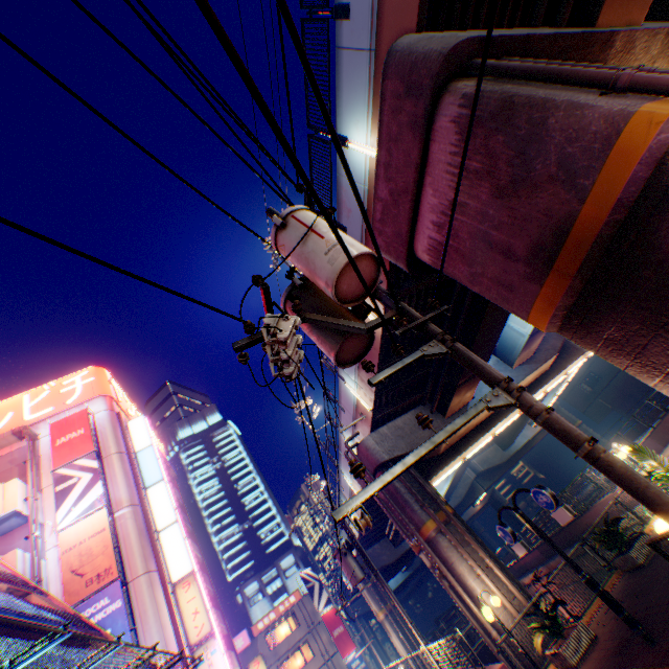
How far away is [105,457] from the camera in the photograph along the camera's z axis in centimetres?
2441

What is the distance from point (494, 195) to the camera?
213 inches

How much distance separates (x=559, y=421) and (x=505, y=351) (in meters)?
16.7

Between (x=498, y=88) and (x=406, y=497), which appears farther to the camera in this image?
(x=406, y=497)

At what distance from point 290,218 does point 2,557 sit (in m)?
25.0

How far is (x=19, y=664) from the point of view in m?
6.64

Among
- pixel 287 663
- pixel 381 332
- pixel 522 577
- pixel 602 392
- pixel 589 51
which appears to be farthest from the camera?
pixel 602 392

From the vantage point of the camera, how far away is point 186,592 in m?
20.0

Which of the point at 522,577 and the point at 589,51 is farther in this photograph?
the point at 522,577

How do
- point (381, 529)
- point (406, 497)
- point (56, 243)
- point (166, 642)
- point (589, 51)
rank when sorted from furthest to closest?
point (381, 529), point (166, 642), point (406, 497), point (589, 51), point (56, 243)

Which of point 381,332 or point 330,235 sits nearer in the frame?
point 330,235

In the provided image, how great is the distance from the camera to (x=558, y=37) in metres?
5.60

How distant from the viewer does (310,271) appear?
440cm

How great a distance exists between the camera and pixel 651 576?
9117mm

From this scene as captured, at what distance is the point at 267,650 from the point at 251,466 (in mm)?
45020

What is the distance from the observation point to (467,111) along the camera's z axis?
17.2ft

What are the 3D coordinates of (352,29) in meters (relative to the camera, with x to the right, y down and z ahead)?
(0.40, -6.62, 7.27)

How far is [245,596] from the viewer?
60969 mm

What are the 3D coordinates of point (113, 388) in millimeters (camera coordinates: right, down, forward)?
(-20148, 4906, 30484)

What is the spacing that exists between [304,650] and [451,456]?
35.0 m

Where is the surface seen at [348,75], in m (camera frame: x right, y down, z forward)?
(0.33, -6.11, 7.90)

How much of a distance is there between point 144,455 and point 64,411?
25.8 ft

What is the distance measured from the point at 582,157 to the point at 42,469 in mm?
33048
